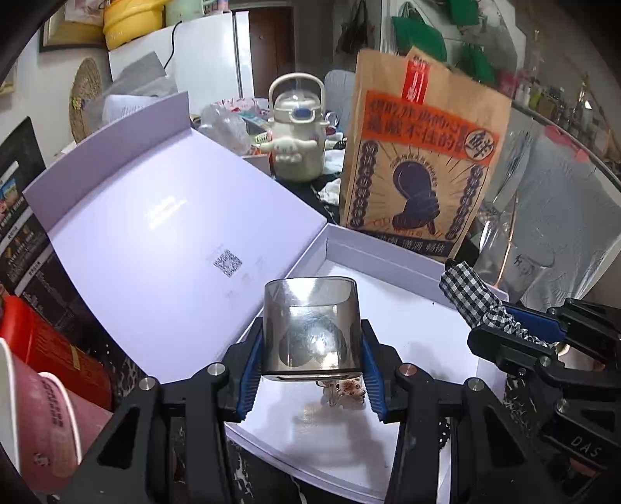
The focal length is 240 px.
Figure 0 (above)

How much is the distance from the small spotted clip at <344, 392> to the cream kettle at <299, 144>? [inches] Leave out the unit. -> 13.3
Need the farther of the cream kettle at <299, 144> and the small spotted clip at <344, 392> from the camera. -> cream kettle
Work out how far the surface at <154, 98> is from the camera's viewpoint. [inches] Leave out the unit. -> 10.6
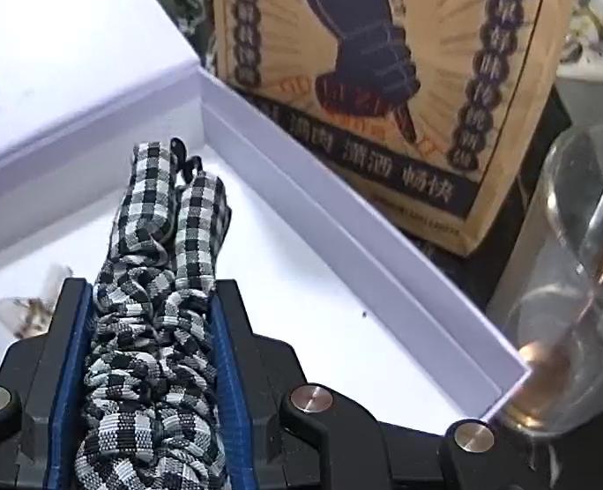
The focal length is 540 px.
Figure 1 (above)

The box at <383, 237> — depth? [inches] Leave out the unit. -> 8.6
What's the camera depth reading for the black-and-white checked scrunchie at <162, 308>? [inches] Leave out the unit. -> 4.2
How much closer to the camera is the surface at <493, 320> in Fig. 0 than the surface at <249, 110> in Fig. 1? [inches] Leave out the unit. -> 6.2
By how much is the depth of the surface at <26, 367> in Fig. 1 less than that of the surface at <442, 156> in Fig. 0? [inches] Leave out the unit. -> 3.8
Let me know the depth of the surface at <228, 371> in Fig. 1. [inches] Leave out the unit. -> 3.6
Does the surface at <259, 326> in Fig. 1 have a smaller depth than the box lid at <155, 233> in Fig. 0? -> no
